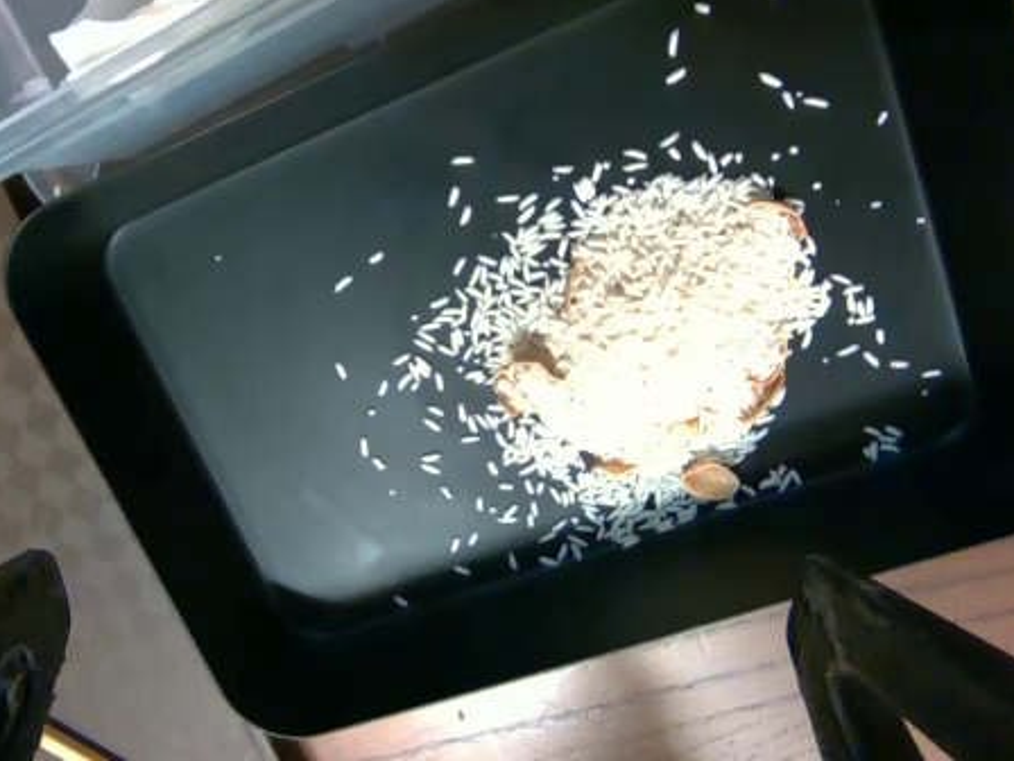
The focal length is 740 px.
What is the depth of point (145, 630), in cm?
28.4
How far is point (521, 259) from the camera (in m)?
0.234
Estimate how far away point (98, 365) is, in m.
0.236
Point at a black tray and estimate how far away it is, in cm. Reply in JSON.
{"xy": [191, 327], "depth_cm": 25.1}
